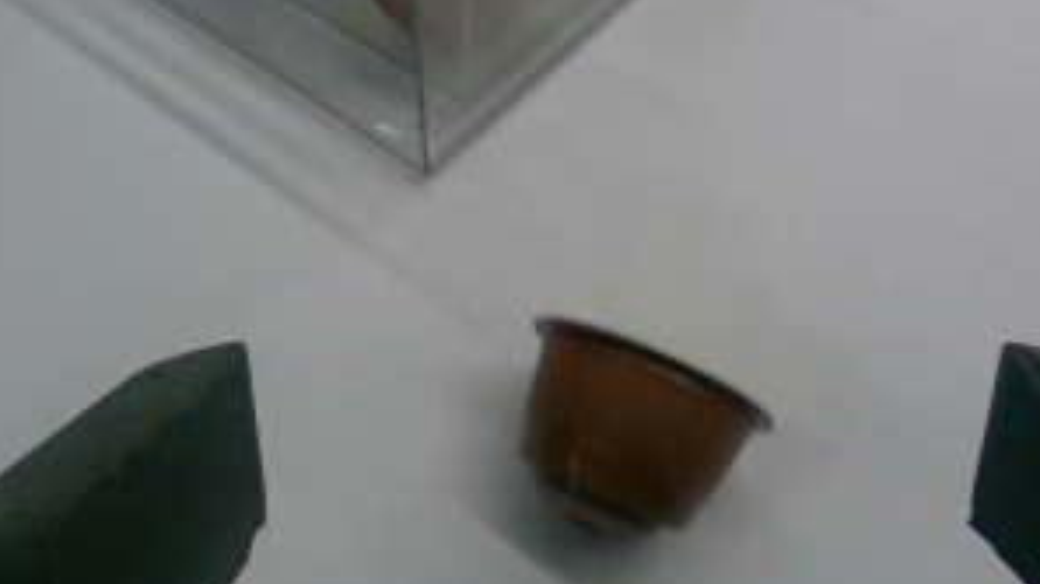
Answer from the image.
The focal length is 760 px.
The brown coffee capsule measures 4.0 centimeters across.
